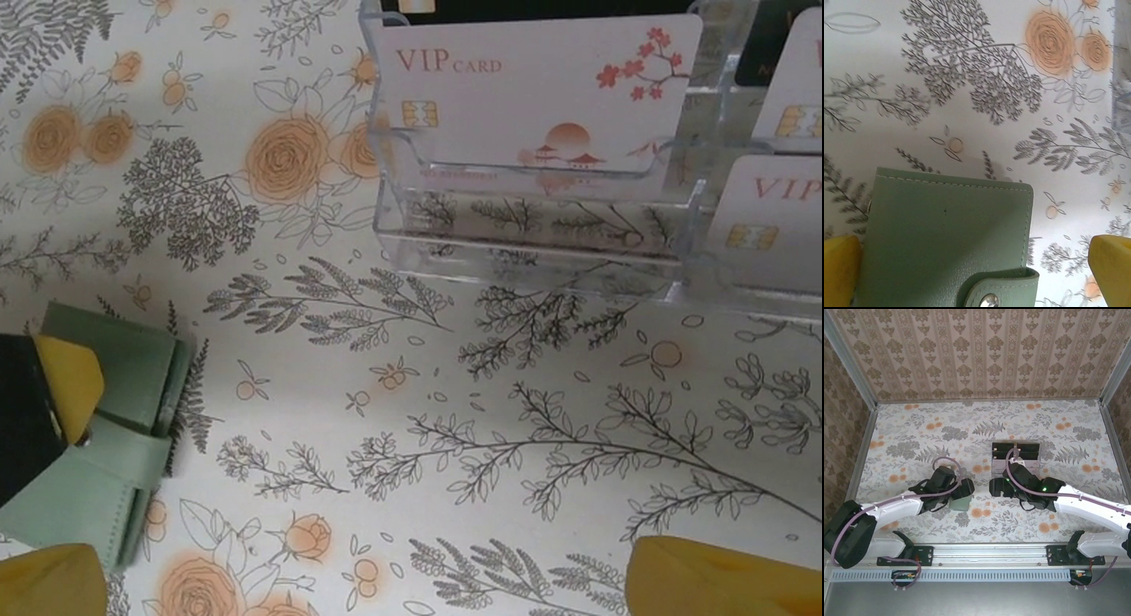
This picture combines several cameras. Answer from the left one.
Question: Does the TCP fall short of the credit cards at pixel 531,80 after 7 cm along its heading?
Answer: Yes.

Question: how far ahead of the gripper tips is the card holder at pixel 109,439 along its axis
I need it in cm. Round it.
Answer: Approx. 12 cm.

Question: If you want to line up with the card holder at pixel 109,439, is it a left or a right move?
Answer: From what I can see, left.

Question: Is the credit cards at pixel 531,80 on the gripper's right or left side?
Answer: Easy: right.

